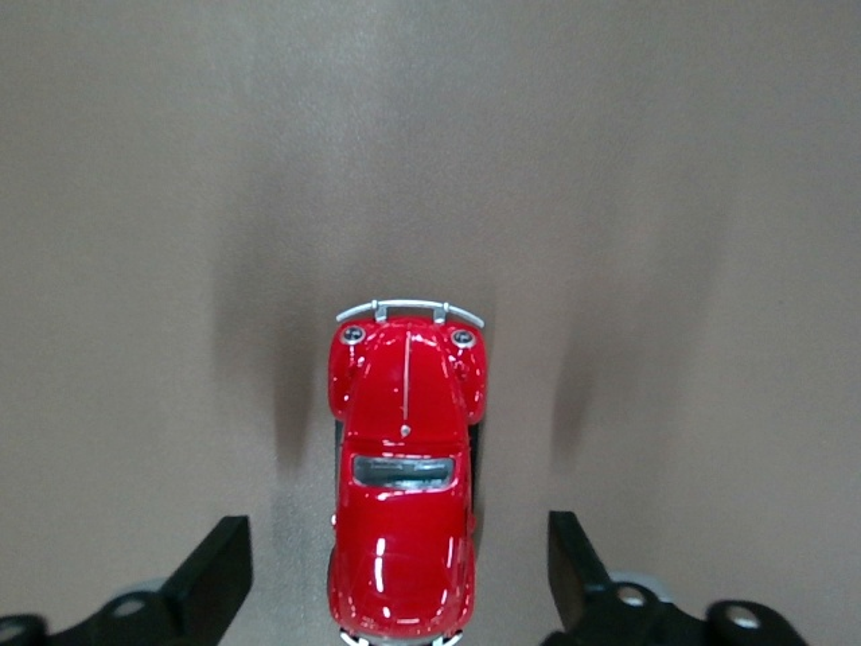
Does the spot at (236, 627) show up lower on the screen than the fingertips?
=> yes
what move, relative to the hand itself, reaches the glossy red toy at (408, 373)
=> right: 3 mm, up: 52 mm and back: 21 mm
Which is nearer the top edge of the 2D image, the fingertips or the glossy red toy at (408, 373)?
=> the glossy red toy at (408, 373)
